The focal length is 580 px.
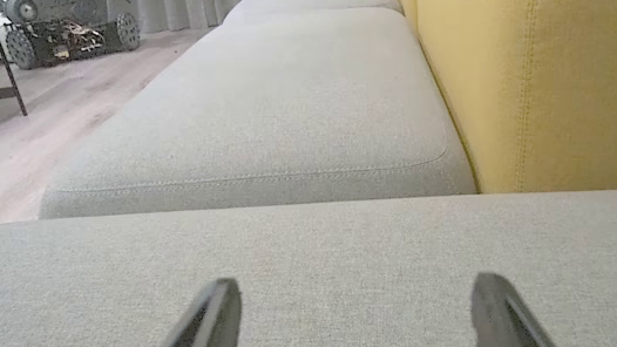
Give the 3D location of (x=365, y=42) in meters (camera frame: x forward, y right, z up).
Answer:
(1.198, 0.116, 0.259)

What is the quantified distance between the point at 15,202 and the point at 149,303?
1389mm

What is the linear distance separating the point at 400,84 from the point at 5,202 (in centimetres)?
120.4

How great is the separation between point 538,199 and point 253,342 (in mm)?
297

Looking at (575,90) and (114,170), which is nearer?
(575,90)

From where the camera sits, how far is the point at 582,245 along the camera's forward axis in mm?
402

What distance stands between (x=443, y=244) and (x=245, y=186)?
0.339 metres

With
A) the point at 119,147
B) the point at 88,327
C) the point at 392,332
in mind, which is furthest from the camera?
the point at 119,147

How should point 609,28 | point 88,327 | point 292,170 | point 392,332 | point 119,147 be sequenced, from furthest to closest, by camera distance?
point 119,147, point 292,170, point 609,28, point 88,327, point 392,332

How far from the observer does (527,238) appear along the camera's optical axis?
420mm

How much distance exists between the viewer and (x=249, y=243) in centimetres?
46.1

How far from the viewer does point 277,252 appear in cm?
43.7

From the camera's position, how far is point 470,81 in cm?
77.0

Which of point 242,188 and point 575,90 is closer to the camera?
point 575,90

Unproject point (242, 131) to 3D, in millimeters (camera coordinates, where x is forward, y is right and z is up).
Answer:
(787, -87, 53)

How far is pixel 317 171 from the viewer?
704 mm

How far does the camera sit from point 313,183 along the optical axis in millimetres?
702

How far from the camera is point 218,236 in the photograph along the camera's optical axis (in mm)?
483

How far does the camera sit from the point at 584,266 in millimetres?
378

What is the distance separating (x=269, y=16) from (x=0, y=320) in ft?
4.424

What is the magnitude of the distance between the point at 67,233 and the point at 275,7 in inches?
55.57

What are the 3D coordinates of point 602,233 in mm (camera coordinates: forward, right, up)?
(417, 220, -45)

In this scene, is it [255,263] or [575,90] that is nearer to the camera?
[255,263]
